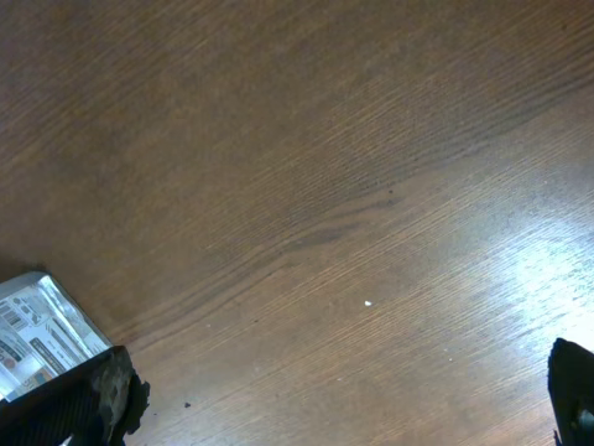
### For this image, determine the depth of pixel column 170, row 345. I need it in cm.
34.2cm

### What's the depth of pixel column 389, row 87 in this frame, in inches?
11.0in

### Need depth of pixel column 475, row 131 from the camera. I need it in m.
0.280m

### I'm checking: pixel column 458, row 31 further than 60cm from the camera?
Nope

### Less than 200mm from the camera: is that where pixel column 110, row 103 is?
Nope

